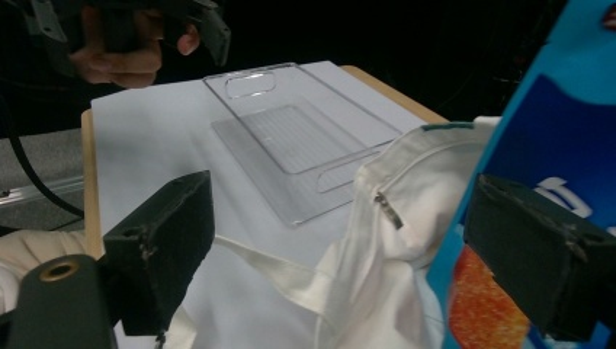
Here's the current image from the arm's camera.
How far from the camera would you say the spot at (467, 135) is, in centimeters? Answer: 26.2
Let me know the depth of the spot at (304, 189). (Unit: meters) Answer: 0.394
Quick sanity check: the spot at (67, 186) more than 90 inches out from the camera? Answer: No
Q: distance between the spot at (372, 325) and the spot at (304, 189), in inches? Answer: 8.0
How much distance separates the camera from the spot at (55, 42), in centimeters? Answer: 16.7
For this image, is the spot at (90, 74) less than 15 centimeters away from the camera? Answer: No
